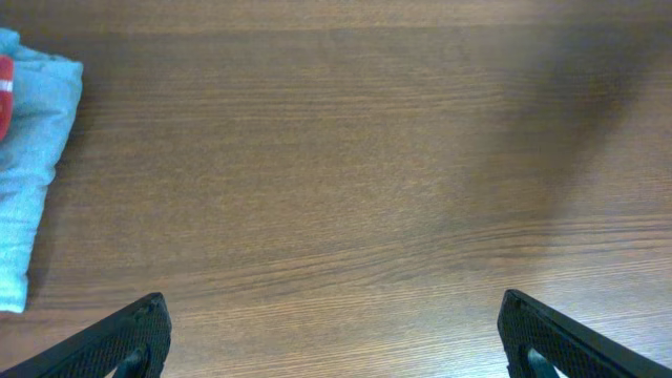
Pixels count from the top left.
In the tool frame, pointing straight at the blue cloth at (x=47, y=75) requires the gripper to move up.
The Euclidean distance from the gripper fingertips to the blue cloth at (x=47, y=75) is 328 mm.
